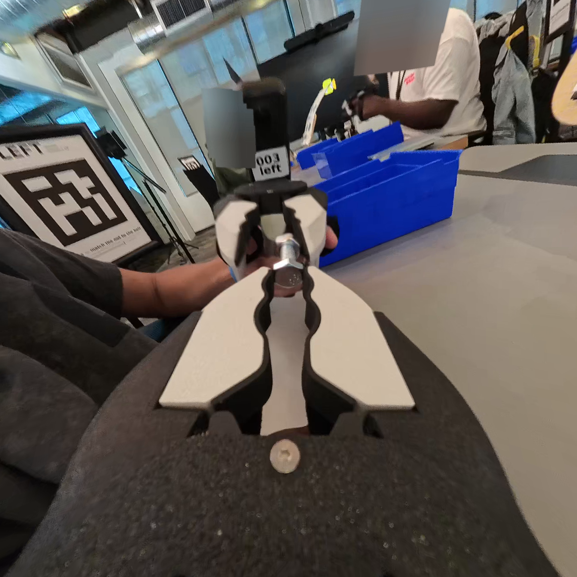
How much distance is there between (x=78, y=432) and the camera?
198 mm

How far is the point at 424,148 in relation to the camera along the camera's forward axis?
806 millimetres

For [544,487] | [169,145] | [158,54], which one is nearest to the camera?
[544,487]

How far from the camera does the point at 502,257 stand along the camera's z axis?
0.294 m

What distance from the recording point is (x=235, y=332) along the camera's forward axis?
84 millimetres

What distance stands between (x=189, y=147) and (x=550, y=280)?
548.1 centimetres

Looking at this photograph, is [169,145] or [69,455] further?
[169,145]

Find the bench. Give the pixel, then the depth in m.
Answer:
(468, 296), 0.262 m

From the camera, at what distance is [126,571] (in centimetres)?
3.6

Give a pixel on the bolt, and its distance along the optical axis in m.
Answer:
(287,254), 0.142 m

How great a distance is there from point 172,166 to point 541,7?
5.094 m

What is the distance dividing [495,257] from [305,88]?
395.8 centimetres

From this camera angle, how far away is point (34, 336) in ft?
0.794

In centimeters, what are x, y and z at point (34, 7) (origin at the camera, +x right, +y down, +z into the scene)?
(-232.0, -256.7, 221.0)

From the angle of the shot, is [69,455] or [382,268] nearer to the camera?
[69,455]

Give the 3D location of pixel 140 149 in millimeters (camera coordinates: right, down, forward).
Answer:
(-2591, -2433, 4238)

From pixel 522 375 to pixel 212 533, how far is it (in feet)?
0.778

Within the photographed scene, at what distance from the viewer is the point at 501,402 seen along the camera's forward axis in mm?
173

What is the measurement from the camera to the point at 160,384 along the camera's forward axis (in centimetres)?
6.7
